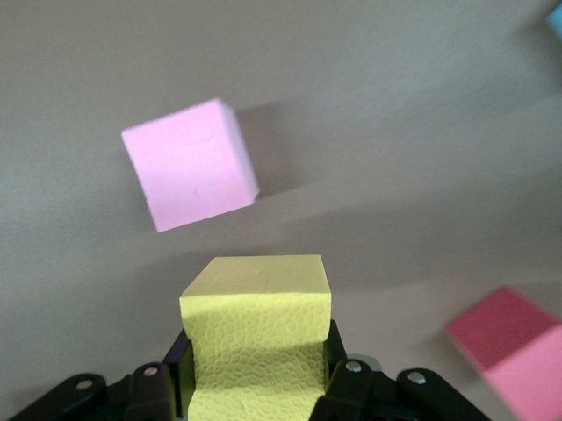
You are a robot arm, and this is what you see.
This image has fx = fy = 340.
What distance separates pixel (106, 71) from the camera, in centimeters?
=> 24 cm.
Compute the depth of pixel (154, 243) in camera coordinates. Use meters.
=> 0.26 m.
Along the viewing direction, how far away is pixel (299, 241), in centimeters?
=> 26 cm.
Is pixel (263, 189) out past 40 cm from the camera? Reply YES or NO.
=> NO.
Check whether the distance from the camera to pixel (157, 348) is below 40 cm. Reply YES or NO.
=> YES.
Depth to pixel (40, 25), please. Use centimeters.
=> 23 cm.
